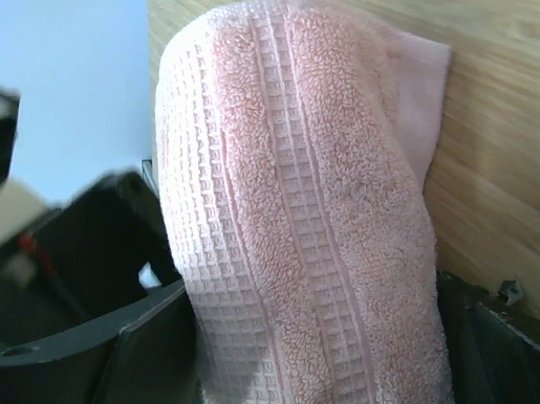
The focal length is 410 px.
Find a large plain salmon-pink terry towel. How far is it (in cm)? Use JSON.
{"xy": [300, 106], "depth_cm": 10.9}
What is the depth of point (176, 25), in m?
0.409
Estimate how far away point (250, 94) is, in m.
0.108
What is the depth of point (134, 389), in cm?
9.1
